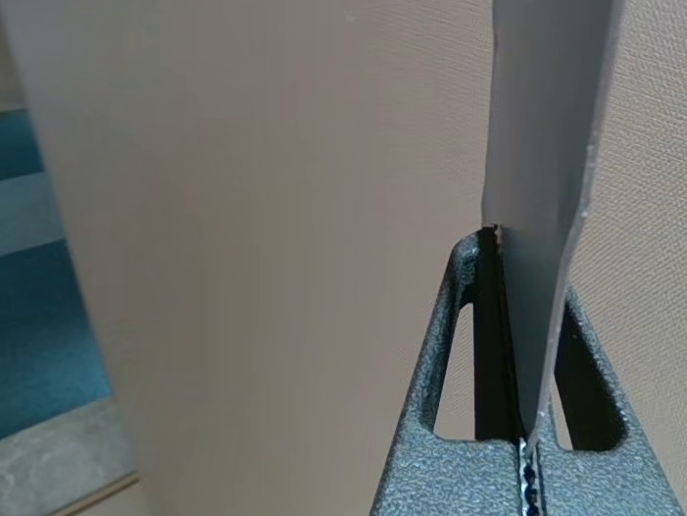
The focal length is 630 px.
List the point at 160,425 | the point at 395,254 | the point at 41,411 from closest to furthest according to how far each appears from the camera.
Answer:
1. the point at 395,254
2. the point at 160,425
3. the point at 41,411

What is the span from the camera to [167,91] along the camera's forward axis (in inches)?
18.12

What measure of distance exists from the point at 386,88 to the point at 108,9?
1.019ft

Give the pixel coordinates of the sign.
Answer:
[550, 127]

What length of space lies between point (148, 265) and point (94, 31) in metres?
0.209

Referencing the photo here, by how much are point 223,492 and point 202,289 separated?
0.284 m

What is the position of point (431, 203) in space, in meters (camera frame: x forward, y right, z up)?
(0.273, 0.038, 0.023)

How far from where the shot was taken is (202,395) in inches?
25.52

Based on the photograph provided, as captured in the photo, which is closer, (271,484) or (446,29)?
(446,29)

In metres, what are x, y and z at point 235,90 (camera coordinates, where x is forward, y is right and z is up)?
(0.382, -0.060, 0.096)

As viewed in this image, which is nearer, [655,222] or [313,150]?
[655,222]

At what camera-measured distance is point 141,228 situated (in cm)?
61.1

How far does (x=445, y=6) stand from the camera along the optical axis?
230 mm

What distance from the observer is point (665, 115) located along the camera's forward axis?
0.569ft

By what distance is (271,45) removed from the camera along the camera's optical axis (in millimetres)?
334

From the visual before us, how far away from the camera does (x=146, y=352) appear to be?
0.760 m

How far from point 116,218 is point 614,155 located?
0.570 meters

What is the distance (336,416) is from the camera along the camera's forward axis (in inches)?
16.61
